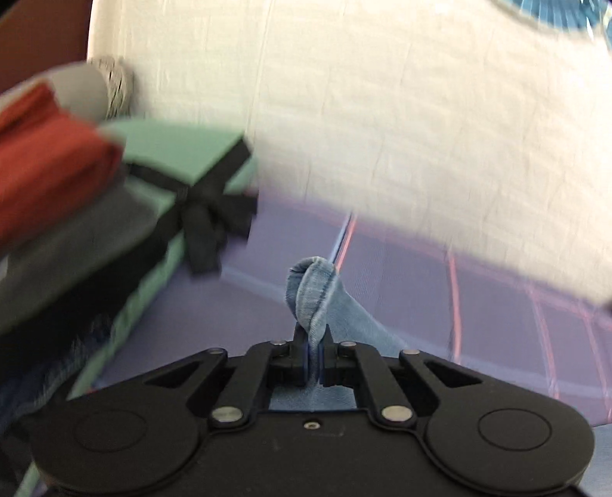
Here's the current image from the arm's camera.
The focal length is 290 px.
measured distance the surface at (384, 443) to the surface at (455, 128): 39.7 cm
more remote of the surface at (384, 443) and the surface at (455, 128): The surface at (455, 128)
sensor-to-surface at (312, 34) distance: 30.9 cm
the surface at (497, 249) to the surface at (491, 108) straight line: 23.4 cm
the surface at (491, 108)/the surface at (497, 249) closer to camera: The surface at (491, 108)
